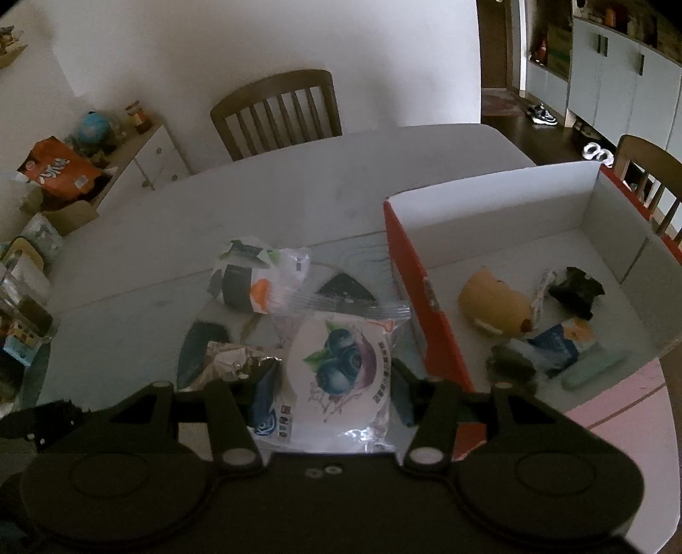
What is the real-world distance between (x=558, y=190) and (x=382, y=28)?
842mm

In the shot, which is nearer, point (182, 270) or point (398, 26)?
point (182, 270)

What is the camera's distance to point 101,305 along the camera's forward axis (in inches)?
15.40

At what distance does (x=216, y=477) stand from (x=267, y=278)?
274mm

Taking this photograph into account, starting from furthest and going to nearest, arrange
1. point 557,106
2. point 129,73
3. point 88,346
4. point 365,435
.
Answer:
point 557,106 → point 129,73 → point 88,346 → point 365,435

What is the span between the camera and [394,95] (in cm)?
93.0

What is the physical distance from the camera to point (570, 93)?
1.37m

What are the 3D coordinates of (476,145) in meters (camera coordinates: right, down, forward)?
(0.232, -0.257, 0.465)

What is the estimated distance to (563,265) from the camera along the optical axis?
301 mm

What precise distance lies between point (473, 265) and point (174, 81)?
1.04 metres

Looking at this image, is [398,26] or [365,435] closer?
[365,435]

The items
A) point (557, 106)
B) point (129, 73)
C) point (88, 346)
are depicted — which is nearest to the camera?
point (88, 346)

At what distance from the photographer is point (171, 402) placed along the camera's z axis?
2.99 inches

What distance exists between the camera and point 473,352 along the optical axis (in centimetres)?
25.9

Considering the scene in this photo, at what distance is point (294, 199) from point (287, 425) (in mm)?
386

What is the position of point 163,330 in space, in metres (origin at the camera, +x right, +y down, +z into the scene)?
(-0.214, 0.041, 0.343)

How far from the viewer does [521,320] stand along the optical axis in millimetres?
243

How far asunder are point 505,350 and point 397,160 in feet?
1.12

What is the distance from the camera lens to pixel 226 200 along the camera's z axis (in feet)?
1.54

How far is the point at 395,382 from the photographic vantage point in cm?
11.2

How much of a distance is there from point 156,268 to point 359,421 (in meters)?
0.42

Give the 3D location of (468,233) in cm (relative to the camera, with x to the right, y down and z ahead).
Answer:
(12.8, -6.3, 29.9)

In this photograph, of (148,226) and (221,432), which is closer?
(221,432)
